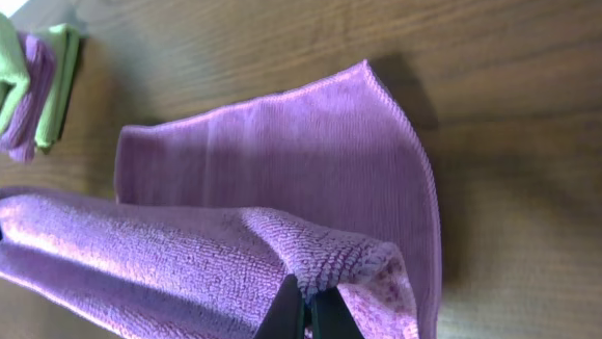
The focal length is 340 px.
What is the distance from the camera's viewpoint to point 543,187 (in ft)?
0.477

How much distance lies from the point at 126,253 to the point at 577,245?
0.206 meters

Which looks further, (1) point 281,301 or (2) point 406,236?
(2) point 406,236

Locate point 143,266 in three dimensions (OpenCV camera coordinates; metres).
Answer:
(-0.076, 0.047, 0.162)

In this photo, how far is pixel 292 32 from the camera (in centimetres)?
23.8

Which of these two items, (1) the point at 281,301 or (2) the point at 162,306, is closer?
(1) the point at 281,301

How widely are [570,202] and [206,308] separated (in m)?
0.161

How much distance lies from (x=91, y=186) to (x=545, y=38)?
40.7cm

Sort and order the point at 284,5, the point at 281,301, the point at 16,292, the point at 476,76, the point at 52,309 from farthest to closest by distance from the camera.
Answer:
1. the point at 16,292
2. the point at 52,309
3. the point at 284,5
4. the point at 476,76
5. the point at 281,301

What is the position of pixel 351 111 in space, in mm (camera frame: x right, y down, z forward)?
(30, -34, 202)

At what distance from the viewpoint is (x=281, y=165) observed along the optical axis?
0.739 ft

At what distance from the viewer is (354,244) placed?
98 mm

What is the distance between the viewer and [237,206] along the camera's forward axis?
242mm

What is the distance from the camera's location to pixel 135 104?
0.339 m

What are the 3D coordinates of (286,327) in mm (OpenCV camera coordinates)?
(-3, 30, 64)

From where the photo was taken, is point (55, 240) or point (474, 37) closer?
point (474, 37)

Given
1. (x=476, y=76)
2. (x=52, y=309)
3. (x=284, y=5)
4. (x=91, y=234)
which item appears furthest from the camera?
(x=52, y=309)

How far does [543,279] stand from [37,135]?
0.516 meters

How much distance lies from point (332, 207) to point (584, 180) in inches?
4.64

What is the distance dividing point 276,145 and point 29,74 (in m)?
0.353

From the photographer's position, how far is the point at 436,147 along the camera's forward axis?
0.173 m

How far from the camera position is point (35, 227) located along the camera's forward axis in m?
0.214

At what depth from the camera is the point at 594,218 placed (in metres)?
0.135
